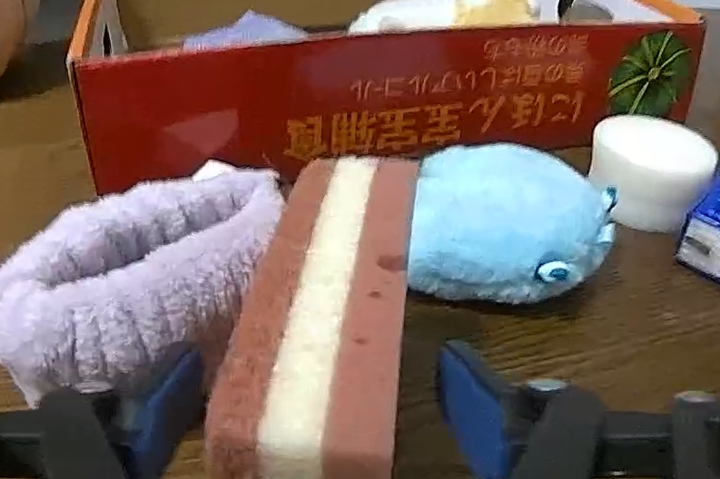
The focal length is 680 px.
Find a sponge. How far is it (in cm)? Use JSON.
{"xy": [306, 391], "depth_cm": 11.2}
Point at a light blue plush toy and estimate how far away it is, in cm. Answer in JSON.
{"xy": [507, 223], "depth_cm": 22.7}
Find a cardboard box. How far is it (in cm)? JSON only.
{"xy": [160, 109], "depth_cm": 28.1}
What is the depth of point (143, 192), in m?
0.206
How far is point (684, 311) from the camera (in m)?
0.232
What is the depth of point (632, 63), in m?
0.326
